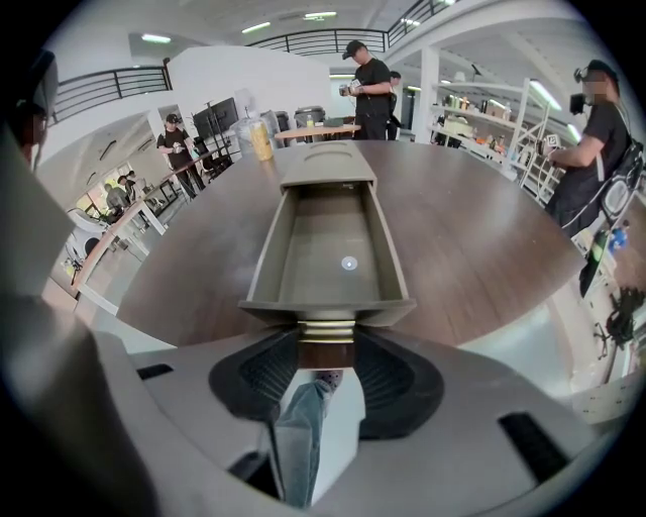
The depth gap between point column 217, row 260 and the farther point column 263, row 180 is 17 centimetres.
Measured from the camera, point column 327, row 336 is 11 centimetres away.
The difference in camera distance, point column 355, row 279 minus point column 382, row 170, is -19 centimetres.
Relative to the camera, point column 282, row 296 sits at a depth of 14 centimetres.
